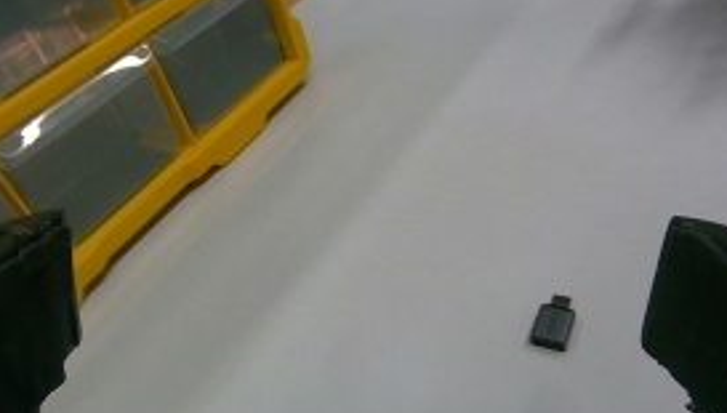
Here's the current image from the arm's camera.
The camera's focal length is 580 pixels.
the point at (525,201) or the small dark adapter at (552,323) farther away	The point at (525,201).
d(the point at (438,89), the small dark adapter at (552,323))	22.6 cm.
viewer distance to the point at (334,315)	28.6 cm.
the point at (691,73) range from camera	37.6 cm.
depth to the point at (302,313)	29.3 cm.
closest to lens, the point at (438,89) or the point at (105,3)	The point at (105,3).
